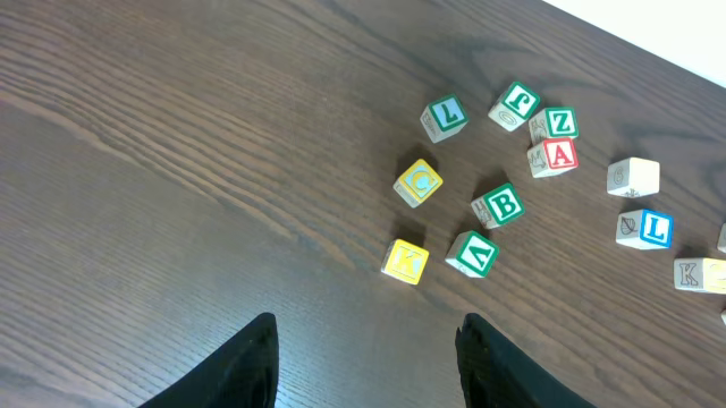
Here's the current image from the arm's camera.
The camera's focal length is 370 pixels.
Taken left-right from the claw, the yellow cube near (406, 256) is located 3 cm right.
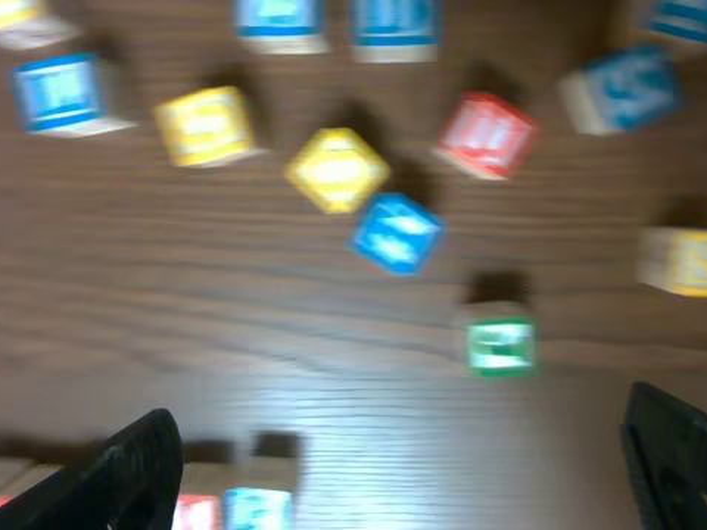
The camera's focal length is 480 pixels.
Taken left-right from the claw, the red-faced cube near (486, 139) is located 5 cm right.
